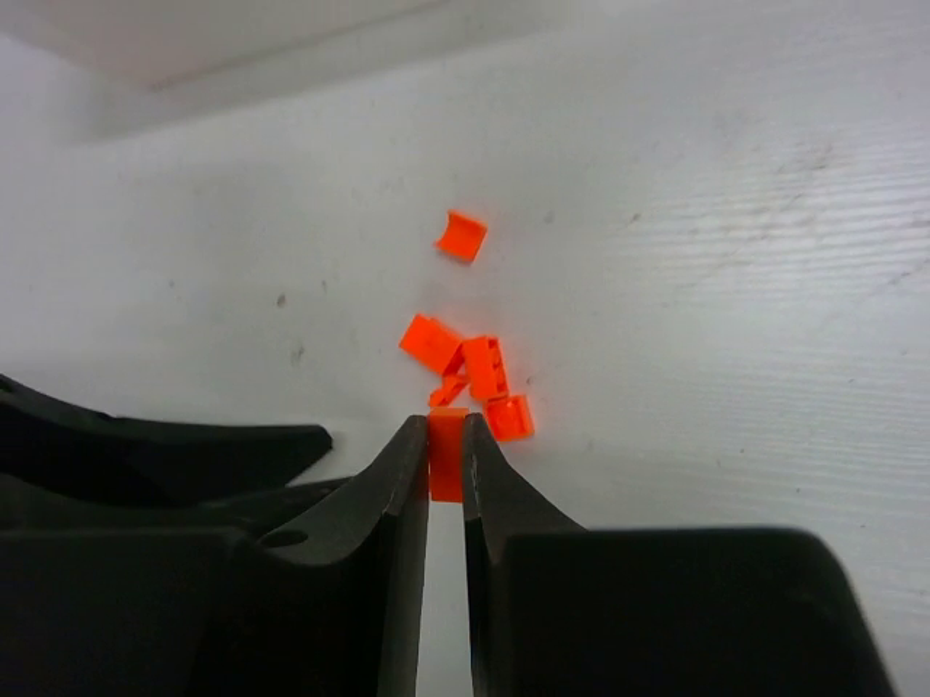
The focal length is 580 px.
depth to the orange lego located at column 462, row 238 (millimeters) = 232
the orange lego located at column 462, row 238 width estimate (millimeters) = 15
